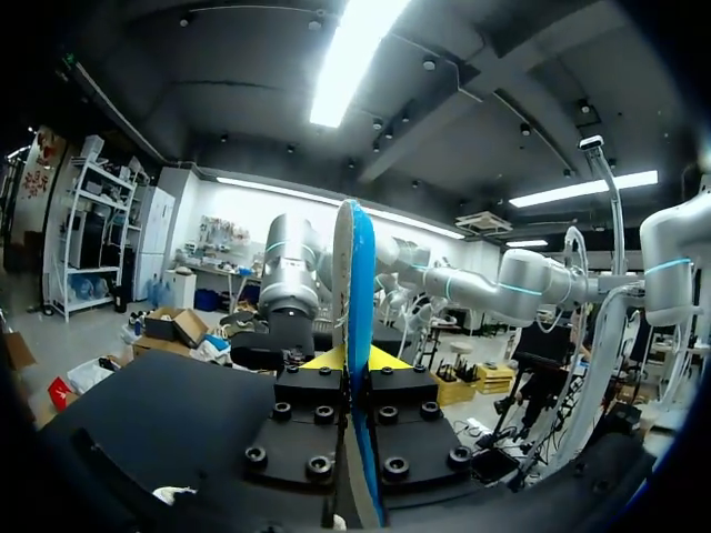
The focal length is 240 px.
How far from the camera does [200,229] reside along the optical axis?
158.27 inches

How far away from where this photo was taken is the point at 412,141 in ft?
9.445

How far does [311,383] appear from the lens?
75 mm

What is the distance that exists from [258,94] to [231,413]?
359.4 cm

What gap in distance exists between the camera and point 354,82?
1.432 meters

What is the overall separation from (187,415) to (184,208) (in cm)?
473.0

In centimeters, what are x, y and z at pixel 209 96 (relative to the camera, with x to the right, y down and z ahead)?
(-223.9, -248.3, 235.3)

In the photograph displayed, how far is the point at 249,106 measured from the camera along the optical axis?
2.744 metres

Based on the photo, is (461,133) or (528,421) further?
(461,133)

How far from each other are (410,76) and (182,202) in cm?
436.8

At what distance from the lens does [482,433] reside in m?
1.311

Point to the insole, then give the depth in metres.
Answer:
(353, 301), 0.089 metres

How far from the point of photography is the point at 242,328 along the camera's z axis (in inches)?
48.10

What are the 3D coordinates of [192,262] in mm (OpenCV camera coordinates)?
(-3114, 44, 3649)

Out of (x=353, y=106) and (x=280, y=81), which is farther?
(x=353, y=106)

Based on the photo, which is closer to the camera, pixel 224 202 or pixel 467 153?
pixel 467 153

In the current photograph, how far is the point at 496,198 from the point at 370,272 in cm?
540.3

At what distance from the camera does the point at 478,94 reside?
1.698m
